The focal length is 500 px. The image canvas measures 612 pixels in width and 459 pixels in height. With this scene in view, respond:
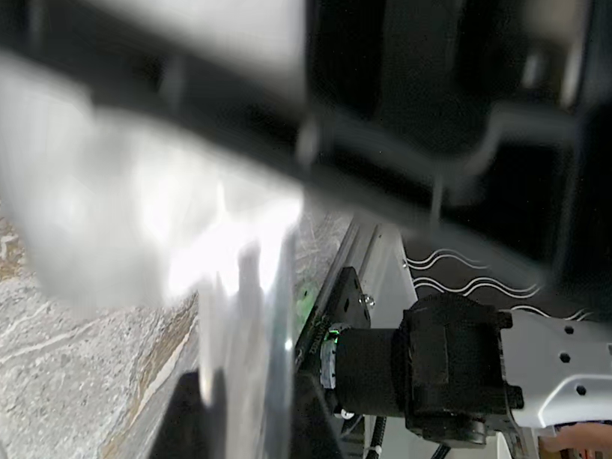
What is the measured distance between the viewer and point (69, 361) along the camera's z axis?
0.233 meters

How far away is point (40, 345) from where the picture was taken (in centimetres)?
21.8

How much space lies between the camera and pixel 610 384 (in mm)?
370

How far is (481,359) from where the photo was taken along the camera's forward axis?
0.410m

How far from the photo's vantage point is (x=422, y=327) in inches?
17.02

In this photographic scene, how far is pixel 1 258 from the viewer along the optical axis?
0.661 ft

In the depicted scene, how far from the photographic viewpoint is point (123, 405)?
0.262 m

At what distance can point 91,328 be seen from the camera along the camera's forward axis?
0.245 meters

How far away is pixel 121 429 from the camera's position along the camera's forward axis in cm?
26.1
